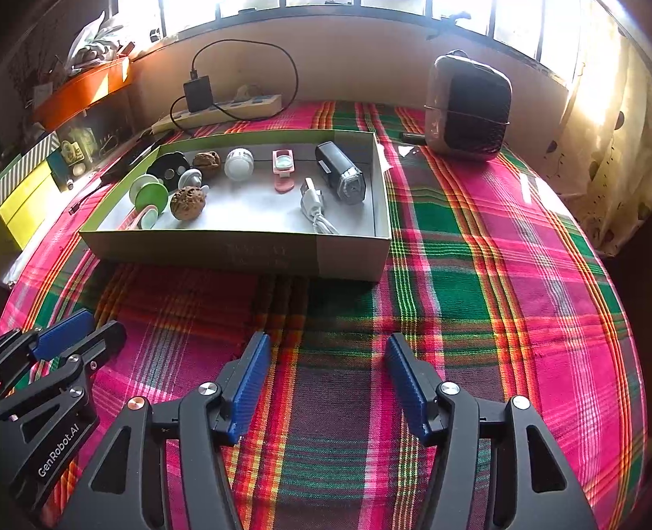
1. Where along the depth axis is pixel (319, 64), counting from the camera?
[A] 782 millimeters
[B] 1572 millimeters
[C] 389 millimeters
[C]
2. How far away does pixel (263, 248) sit from the point where this was shot?
[A] 95 millimeters
[B] 135 millimeters
[B]
3. depth from camera for pixel (252, 109)
[A] 358 millimeters
[B] 173 millimeters
[C] 742 millimeters
[A]
4. So how far away from us is pixel (317, 135) in this picture?
[A] 436 millimeters
[B] 222 millimeters
[C] 113 millimeters
[D] 58 millimeters
[B]
